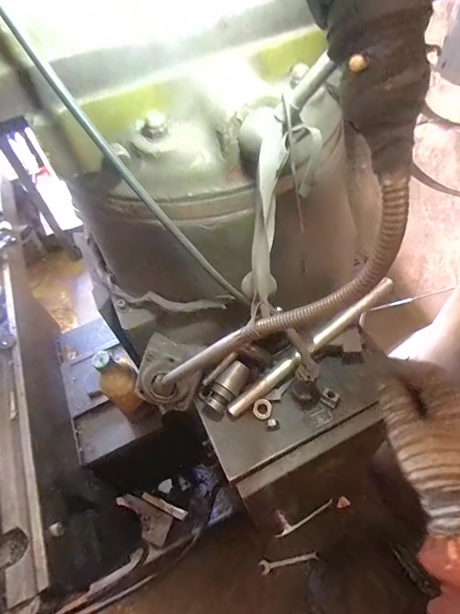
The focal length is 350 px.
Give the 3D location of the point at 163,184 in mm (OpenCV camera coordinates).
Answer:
(-67, -123, 358)

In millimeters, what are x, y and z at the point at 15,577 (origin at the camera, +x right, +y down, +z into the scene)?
(-264, 333, 437)

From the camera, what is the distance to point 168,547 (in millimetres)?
1069

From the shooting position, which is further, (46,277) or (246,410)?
(46,277)

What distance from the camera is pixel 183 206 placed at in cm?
37.3

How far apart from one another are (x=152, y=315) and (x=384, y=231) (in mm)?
378

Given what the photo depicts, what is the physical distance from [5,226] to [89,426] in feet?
1.565

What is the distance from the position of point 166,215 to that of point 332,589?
1.233 m

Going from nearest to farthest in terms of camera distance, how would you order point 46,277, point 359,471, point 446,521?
point 446,521 < point 359,471 < point 46,277

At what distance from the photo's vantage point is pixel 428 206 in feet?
4.025

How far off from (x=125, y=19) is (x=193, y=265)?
0.913ft

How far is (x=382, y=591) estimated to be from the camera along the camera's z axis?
1037 millimetres

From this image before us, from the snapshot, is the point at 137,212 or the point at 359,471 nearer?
the point at 137,212

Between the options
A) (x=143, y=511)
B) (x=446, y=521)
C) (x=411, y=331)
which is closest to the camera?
(x=446, y=521)

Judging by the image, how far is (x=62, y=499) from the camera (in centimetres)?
69.9

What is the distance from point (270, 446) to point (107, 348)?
0.458m

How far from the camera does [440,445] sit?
319 mm

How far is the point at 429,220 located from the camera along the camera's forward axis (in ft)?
4.128

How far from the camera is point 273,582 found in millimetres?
1127

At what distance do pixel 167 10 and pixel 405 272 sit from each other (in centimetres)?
139.5

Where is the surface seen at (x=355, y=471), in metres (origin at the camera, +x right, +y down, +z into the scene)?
(0.440, 0.579, 1.250)

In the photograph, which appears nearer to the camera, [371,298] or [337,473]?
[371,298]

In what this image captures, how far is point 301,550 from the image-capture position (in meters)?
1.152
